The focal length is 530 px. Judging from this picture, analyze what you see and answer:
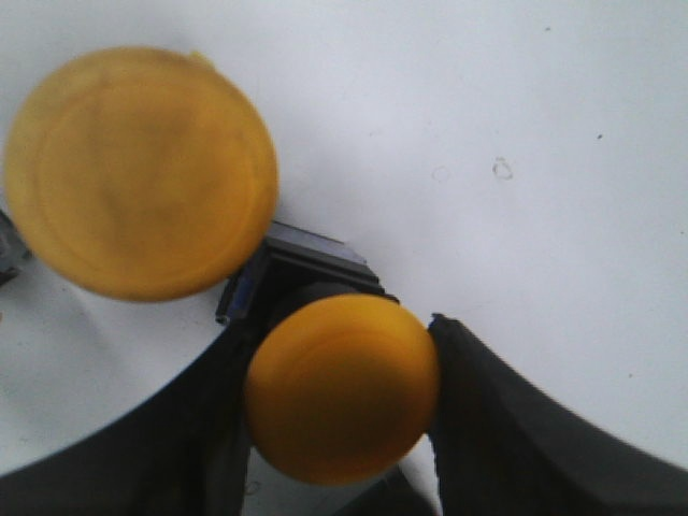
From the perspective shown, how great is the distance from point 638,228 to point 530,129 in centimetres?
6.7

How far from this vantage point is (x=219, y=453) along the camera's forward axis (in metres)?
0.090

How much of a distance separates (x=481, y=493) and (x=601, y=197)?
5.69 inches

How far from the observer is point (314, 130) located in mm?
160

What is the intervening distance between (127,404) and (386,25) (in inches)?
5.50

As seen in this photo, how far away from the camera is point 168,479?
6.6 cm

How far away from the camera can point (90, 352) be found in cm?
15.5

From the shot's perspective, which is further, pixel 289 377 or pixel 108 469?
pixel 289 377

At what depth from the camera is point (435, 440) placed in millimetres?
115

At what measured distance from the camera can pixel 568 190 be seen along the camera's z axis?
195 millimetres

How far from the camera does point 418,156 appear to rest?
0.566 ft

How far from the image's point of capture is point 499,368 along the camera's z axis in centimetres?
9.6

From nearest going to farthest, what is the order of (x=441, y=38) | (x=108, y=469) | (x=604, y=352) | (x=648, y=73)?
(x=108, y=469)
(x=441, y=38)
(x=648, y=73)
(x=604, y=352)

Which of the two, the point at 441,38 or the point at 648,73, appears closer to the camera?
the point at 441,38

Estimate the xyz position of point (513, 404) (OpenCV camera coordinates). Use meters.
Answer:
(0.026, 0.026, 0.082)

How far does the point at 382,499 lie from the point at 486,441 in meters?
0.056

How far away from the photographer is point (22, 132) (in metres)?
0.071

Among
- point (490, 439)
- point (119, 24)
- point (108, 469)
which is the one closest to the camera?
point (108, 469)

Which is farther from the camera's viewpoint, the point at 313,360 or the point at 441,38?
the point at 441,38

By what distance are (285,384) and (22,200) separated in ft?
0.173

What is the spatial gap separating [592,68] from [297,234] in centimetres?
12.0

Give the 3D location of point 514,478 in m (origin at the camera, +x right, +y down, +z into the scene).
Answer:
(0.025, 0.036, 0.077)

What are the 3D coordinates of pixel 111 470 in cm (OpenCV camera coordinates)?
(-2.8, 2.8, 6.4)
